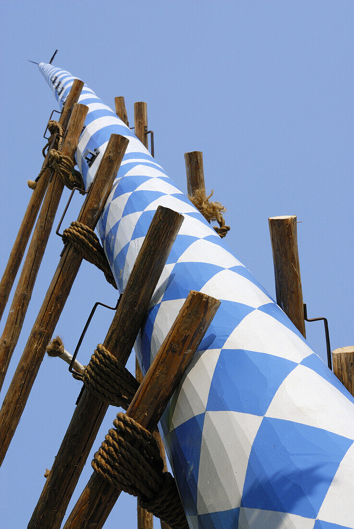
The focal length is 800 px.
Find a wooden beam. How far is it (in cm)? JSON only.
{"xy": [286, 269], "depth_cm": 379.5}
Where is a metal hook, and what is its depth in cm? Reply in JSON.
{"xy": [85, 330], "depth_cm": 423.4}
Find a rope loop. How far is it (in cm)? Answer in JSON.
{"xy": [89, 247], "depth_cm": 471.1}
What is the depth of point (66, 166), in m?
5.847
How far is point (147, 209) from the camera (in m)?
4.382
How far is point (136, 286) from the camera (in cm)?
367.9
